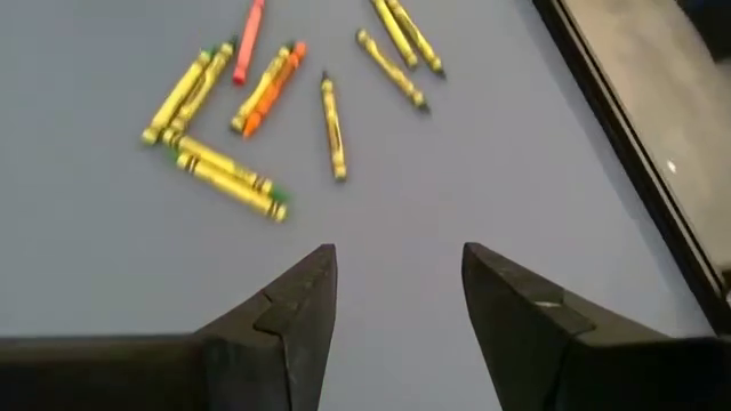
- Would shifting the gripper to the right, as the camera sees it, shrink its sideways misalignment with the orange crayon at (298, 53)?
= no
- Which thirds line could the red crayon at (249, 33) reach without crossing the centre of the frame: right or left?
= left
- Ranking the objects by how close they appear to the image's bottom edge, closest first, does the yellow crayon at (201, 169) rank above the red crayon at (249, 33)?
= yes
